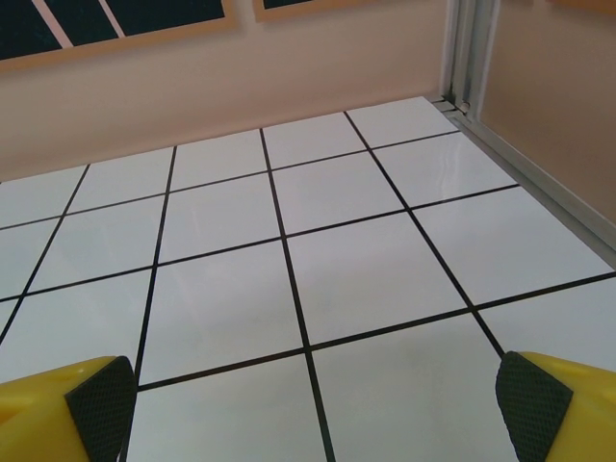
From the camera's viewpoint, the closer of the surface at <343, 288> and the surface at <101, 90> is the surface at <343, 288>.
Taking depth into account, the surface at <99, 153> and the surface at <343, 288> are 0.36 metres apart.
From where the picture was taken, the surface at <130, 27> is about 0.39 metres away.
